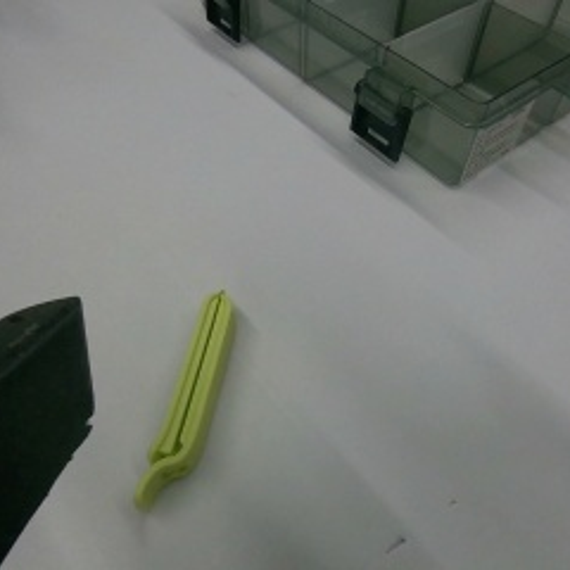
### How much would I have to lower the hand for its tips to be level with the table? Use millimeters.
52

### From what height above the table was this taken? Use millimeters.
148

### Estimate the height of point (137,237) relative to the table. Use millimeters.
0

